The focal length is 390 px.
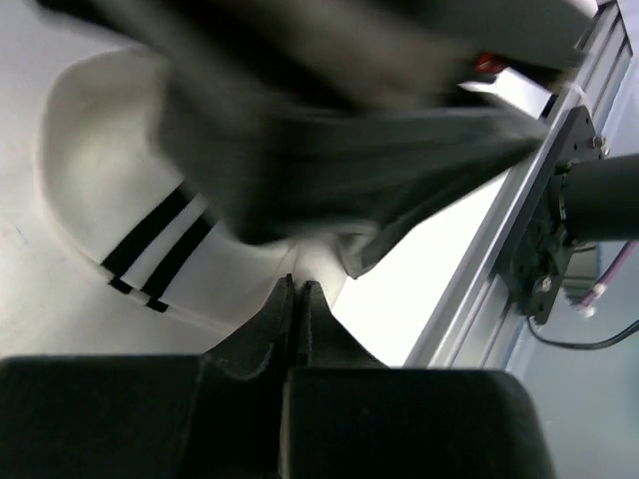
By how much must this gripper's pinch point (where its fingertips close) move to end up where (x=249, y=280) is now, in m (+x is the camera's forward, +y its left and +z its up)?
(0.005, 0.021, 0.002)

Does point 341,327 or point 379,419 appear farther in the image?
point 341,327

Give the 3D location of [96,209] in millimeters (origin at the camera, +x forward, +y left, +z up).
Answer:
(123, 70, 10)

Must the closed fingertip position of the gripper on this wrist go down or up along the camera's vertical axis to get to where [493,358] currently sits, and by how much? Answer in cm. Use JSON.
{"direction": "down", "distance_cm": 5.9}

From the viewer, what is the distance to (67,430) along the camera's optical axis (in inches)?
1.20

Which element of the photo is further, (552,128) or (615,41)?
(615,41)

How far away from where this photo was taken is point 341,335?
0.092 m

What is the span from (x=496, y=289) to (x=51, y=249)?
0.250 metres

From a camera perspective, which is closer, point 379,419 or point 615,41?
point 379,419

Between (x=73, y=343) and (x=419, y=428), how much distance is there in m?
0.122

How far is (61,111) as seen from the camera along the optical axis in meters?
0.118

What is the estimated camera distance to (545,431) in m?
0.295

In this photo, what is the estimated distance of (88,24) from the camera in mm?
71

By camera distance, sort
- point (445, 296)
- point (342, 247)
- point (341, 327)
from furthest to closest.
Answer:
1. point (445, 296)
2. point (342, 247)
3. point (341, 327)

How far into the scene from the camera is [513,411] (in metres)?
0.031

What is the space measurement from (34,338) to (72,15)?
0.090 metres

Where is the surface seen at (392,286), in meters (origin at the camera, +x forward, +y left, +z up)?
(0.204, -0.039, -0.023)

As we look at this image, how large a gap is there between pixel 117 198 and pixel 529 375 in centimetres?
28.9

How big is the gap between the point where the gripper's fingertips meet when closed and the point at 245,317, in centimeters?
2.6

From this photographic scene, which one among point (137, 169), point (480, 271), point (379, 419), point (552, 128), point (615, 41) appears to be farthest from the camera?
point (615, 41)

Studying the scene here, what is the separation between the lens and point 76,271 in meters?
0.119

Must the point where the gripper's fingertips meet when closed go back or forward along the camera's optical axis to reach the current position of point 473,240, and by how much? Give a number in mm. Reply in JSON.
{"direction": "forward", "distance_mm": 102}

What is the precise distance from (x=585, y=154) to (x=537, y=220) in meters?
0.115

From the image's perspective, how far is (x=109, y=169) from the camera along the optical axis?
12.6 cm

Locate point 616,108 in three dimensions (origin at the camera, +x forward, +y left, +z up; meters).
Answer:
(0.414, -0.320, 0.144)

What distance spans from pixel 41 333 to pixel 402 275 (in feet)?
0.521

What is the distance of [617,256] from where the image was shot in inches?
14.72
